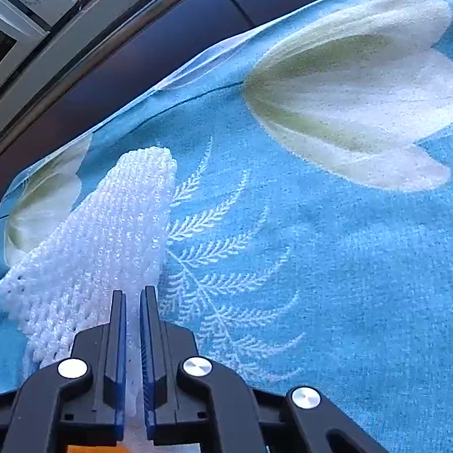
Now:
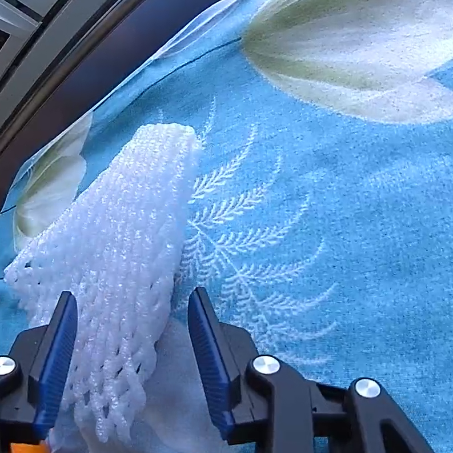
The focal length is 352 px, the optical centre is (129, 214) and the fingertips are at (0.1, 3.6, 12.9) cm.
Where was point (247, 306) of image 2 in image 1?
[222, 344]
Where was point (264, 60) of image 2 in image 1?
[263, 107]
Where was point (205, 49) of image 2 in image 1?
[207, 88]
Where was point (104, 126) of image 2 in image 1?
[102, 150]
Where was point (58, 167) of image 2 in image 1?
[54, 184]
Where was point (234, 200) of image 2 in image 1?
[220, 243]
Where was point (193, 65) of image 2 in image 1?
[195, 102]
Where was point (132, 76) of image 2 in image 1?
[134, 103]
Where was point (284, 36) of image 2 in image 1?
[285, 86]
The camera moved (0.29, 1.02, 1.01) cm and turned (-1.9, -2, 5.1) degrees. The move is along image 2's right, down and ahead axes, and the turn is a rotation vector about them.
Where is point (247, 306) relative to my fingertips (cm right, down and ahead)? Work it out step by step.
Match in image 1: (222, 344)
Lens distortion: too large to triangulate
Depth: about 11.8 cm
Right of the camera: about 4.2 cm
Down from the camera: about 3.3 cm
From the fingertips = (right, down, depth) - fingertips = (4.2, 3.3, 11.8) - (0.1, 3.6, 12.9) = (4.1, -0.3, -1.1) cm
If I closed now, would that point be between the fingertips? maybe
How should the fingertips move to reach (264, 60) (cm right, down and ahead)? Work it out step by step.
Match in image 1: (263, 107)
Lens distortion: too large to triangulate
Depth: about 16.6 cm
Right of the camera: about 7.3 cm
Down from the camera: about -8.3 cm
From the fingertips = (right, down, depth) - fingertips = (7.3, -8.3, 16.6) - (0.1, 3.6, 12.9) = (7.2, -11.9, 3.7) cm
If I closed now, would that point be between the fingertips? no
